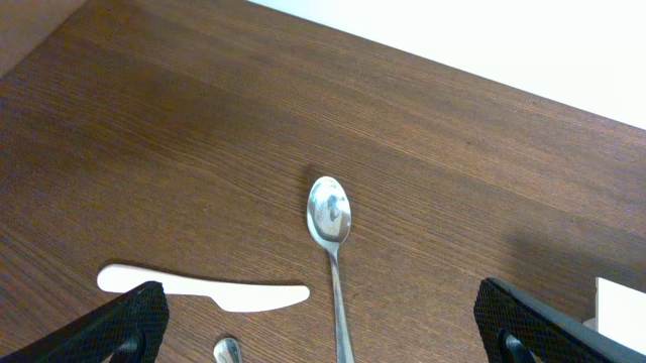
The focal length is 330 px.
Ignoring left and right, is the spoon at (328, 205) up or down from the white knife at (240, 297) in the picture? up
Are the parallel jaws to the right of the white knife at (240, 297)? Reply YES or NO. YES
